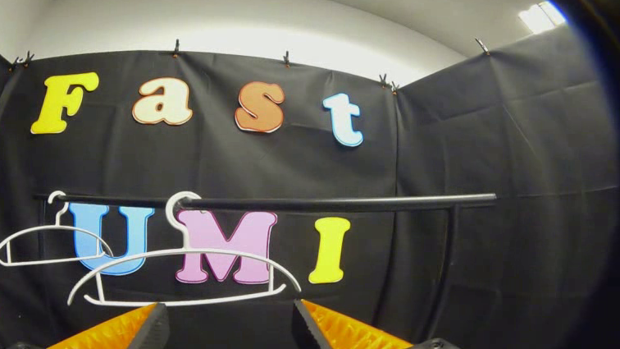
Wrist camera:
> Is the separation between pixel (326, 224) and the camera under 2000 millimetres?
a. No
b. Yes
b. Yes
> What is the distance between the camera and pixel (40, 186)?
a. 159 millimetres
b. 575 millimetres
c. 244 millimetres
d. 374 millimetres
b. 575 millimetres
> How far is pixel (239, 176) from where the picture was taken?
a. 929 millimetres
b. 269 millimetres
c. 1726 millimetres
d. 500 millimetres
a. 929 millimetres
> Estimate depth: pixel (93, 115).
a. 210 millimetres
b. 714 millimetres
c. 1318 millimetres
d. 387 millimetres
b. 714 millimetres
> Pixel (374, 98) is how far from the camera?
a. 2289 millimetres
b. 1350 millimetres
b. 1350 millimetres
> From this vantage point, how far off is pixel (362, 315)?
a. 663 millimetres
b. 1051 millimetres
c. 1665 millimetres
b. 1051 millimetres
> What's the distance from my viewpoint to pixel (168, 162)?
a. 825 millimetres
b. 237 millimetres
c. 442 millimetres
a. 825 millimetres
